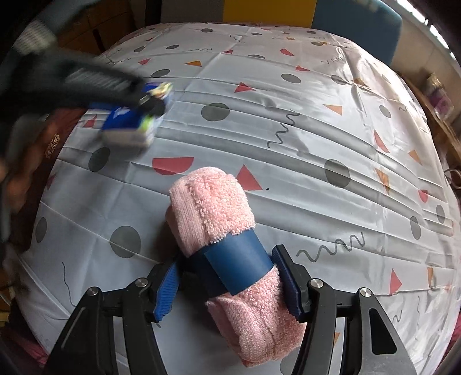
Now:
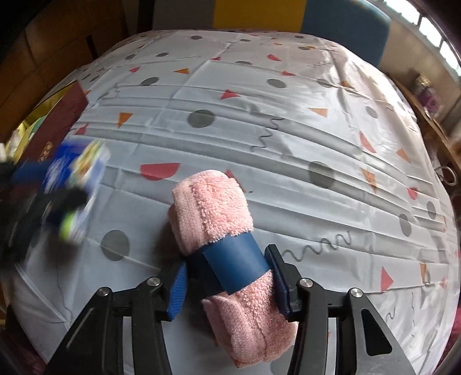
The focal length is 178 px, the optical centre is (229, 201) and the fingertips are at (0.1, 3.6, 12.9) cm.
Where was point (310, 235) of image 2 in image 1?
[325, 236]
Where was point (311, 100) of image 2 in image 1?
[325, 97]
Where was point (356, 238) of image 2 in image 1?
[369, 239]
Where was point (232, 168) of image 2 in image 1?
[248, 163]
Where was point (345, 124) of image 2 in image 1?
[360, 123]
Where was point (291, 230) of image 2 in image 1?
[307, 230]
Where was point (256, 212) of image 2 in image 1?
[271, 210]
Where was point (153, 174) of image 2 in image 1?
[165, 168]
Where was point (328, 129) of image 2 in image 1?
[343, 127]
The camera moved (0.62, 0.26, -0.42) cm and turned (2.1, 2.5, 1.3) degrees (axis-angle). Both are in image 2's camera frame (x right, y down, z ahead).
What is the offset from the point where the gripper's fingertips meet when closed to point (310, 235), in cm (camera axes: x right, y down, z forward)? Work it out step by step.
Match in image 1: (325, 236)
Lens distortion: too large to triangulate
Depth by eye: about 13.0 cm
Right of the camera: about 6.5 cm
Down from the camera: about 2.7 cm
From the fingertips = (right, down, depth) - fingertips = (6.5, 2.7, 13.0) - (0.1, 3.6, 12.9) = (6.4, -0.9, 0.1) cm
Would the fingertips close on that exact spot? no
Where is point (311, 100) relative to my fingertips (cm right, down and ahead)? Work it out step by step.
Match in image 1: (325, 97)
Lens distortion: too large to triangulate
Depth by eye: about 20.4 cm
Right of the camera: about 11.7 cm
Down from the camera: about -14.3 cm
From the fingertips = (right, down, depth) - fingertips = (11.7, -14.3, 20.4) - (0.1, 3.6, 12.9) = (11.6, -17.9, 7.5) cm
Would the fingertips close on that exact spot? no
